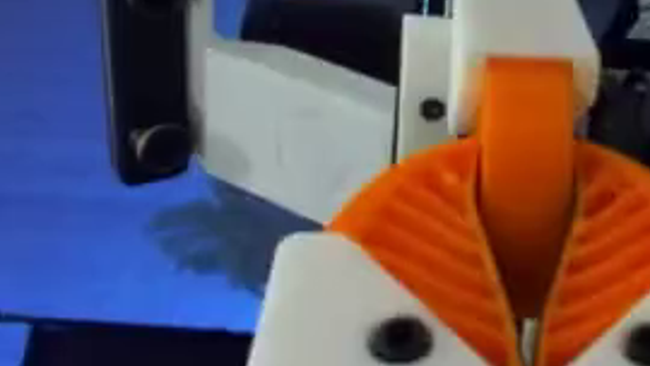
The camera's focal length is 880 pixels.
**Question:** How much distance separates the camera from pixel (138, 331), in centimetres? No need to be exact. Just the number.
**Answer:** 182

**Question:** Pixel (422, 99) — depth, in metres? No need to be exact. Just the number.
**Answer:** 0.28

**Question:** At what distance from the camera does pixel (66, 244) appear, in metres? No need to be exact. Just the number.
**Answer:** 2.80

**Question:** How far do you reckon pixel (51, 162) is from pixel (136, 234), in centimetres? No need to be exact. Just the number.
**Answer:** 36

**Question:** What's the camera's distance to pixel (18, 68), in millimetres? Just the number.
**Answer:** 3030

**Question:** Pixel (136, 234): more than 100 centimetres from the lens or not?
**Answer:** Yep

